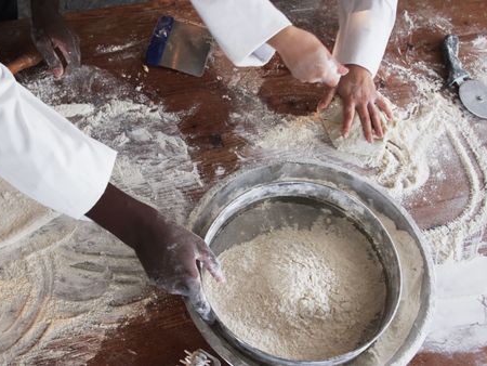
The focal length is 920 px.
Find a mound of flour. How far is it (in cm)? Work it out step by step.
Location: (300, 290)
Edge pixels: (207, 295), (384, 288)
Apparent size = sqrt((384 - 207)**2 + (295 - 288)**2) = 177 px
Real size ~ 30.4 cm
Depth = focal length * real size / apparent size = 920 * 30.4 / 177 = 158.0 cm
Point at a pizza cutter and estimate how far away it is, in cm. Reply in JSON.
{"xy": [468, 85], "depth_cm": 188.3}
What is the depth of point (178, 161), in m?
1.768
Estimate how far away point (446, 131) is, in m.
1.832
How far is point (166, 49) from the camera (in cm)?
187.6
